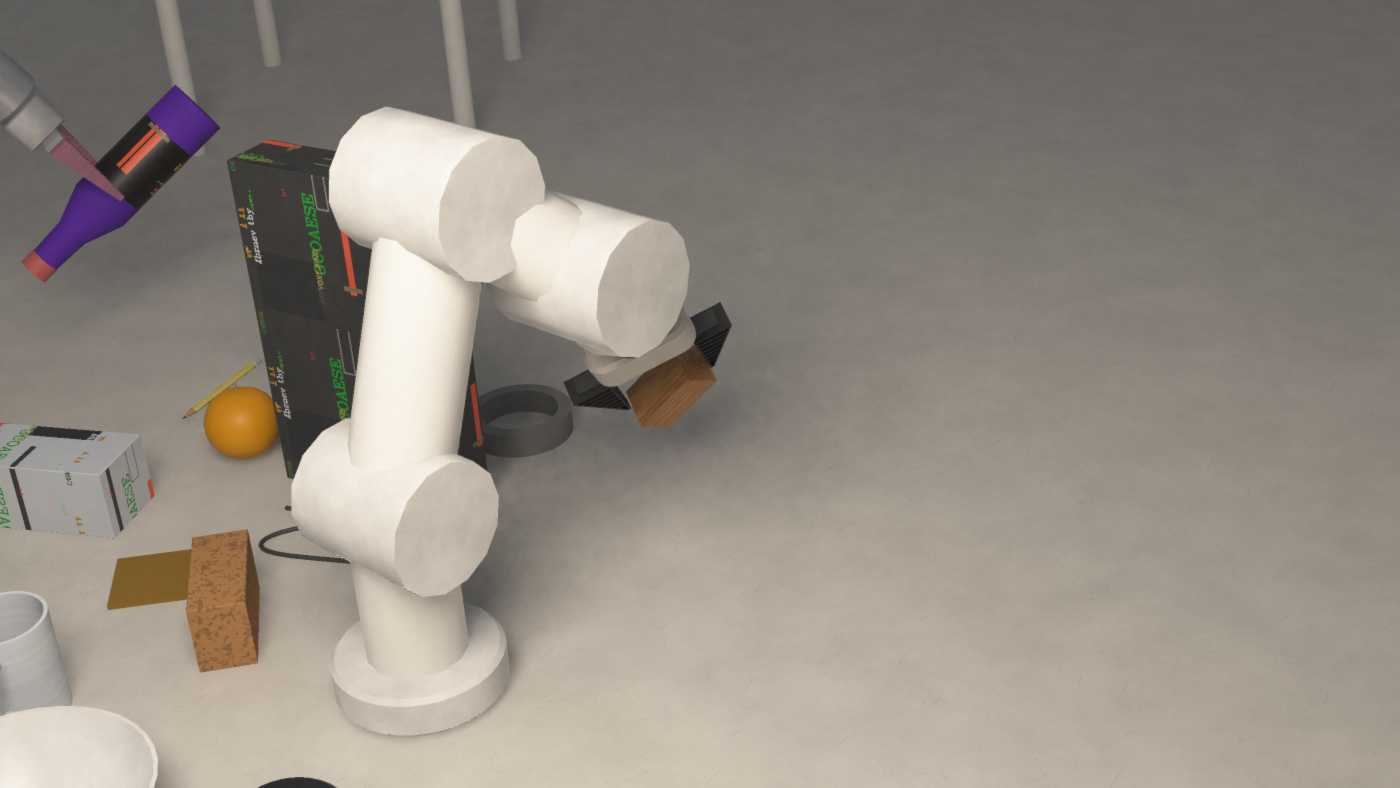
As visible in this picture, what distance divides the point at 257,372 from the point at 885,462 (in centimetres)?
67.6

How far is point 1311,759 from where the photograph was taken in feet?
4.080

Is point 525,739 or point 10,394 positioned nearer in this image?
point 525,739

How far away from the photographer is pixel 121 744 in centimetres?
125.8

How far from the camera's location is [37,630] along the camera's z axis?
1316mm

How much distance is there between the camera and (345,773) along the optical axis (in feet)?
4.208

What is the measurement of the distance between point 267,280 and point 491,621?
38.8 cm

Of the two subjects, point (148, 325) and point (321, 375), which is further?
point (148, 325)

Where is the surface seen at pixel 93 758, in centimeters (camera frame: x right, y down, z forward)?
(-43.6, 26.2, 126.8)

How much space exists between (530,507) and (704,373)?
8.47 inches

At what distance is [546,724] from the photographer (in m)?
1.320

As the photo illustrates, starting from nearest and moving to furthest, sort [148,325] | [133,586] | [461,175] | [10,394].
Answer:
[461,175], [133,586], [10,394], [148,325]

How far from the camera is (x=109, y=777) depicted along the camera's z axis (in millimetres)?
1259

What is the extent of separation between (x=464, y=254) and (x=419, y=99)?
144.6cm

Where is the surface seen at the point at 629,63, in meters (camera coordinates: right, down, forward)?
(-0.107, -0.501, 2.679)

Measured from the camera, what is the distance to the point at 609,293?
1242mm

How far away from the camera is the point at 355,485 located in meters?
1.249
